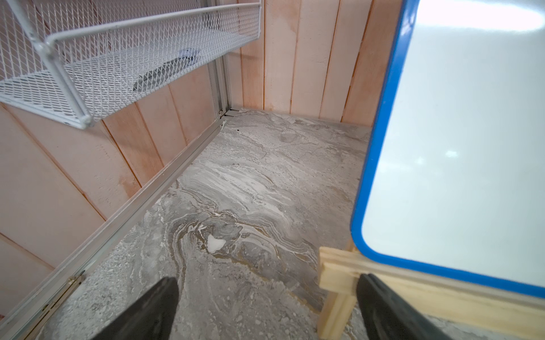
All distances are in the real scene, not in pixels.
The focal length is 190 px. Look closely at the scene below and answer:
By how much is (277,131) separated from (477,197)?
30.3 centimetres

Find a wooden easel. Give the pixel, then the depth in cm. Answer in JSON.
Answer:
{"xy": [336, 283], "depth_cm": 10.3}

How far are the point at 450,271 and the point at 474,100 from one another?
8.0 centimetres

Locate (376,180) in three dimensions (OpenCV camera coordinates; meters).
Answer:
(0.055, 0.003, 0.097)

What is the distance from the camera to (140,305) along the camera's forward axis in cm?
7.7

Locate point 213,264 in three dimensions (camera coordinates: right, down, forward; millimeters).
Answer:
(-54, 85, 190)

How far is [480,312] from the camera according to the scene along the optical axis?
0.093 metres

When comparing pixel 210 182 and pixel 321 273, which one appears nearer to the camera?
pixel 321 273

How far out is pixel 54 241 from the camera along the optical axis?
0.231m

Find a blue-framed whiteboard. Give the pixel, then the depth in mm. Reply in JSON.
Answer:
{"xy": [457, 147], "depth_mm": 86}

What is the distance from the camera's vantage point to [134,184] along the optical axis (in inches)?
12.35

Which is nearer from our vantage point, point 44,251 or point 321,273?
point 321,273

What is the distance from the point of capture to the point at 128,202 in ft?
0.952

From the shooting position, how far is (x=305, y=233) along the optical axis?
0.214 m

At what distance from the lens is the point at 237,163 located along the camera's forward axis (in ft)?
0.990

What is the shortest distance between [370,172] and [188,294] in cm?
17.6

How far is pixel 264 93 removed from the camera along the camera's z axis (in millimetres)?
438

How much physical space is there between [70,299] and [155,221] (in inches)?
3.48

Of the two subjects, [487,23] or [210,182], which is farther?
[210,182]
